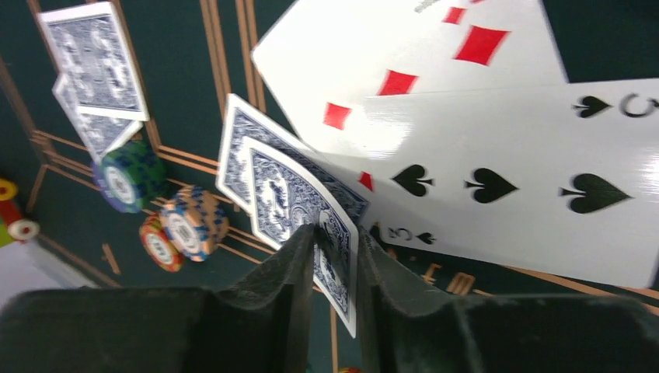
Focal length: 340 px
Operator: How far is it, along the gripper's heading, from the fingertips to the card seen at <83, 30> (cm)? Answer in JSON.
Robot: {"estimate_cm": 12.0}
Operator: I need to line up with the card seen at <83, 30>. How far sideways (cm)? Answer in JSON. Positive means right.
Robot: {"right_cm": -14.6}
